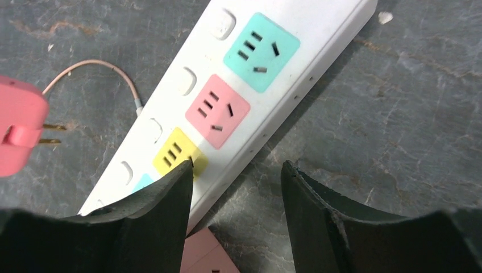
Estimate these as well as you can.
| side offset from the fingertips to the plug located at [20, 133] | 14.1 cm left |
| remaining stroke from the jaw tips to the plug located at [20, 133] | 2.0 cm |
